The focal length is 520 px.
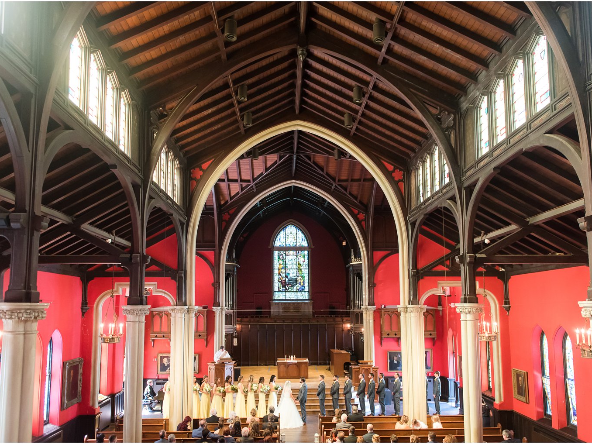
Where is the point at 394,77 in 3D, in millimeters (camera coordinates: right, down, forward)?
(2607, -3822, 13686)

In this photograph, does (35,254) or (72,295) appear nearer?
(35,254)

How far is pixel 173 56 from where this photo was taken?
12.2 metres

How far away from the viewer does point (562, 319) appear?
1634cm

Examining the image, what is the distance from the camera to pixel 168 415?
712 inches

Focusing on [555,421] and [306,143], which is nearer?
[555,421]

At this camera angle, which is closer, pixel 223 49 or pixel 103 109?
pixel 103 109

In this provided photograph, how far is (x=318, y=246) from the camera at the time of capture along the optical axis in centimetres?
3375

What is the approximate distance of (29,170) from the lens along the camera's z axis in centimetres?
735

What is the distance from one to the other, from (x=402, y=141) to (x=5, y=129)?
13.5 meters

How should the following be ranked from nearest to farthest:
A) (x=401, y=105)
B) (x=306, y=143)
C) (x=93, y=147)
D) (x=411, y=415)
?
(x=93, y=147)
(x=401, y=105)
(x=411, y=415)
(x=306, y=143)

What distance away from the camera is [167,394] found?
61.3 feet

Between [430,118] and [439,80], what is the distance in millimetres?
1058

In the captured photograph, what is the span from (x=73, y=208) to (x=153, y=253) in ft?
34.2

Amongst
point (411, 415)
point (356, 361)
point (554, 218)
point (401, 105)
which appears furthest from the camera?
point (356, 361)

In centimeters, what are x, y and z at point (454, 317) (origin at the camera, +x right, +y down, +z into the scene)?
(737, 444, 2394)

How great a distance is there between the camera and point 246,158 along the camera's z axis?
21623mm

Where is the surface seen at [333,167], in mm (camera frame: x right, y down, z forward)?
(1750, -2548, 24244)

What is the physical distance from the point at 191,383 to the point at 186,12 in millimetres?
13054

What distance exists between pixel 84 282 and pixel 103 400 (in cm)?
476

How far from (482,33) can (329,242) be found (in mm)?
23668

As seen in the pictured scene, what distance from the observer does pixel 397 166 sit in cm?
1936

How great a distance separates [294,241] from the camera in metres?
33.7
